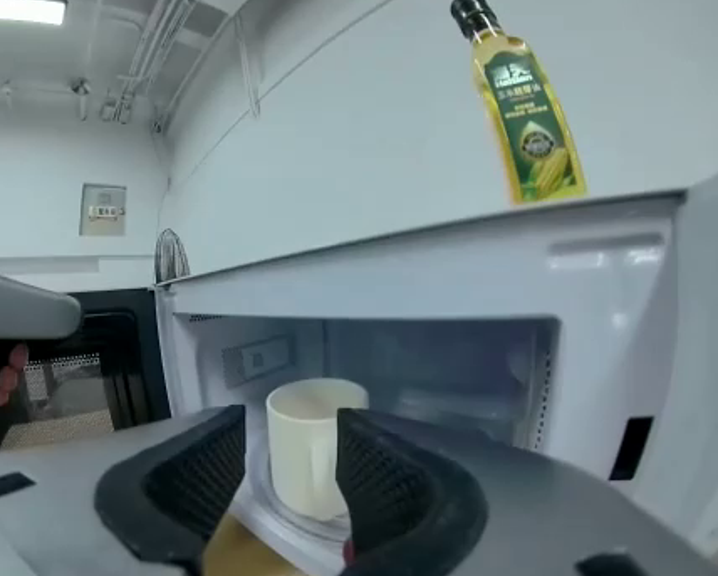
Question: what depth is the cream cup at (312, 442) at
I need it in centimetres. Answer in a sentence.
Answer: That's 15 cm.

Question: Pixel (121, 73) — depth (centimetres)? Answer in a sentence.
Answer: Pixel (121, 73) sits about 122 cm away.

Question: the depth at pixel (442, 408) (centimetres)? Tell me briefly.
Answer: 33 cm, roughly.

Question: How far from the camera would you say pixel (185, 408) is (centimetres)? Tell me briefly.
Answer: About 20 cm from the camera.

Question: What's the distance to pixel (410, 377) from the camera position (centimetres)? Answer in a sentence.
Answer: The depth is 37 cm.

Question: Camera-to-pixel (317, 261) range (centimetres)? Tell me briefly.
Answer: Looks like 11 cm.

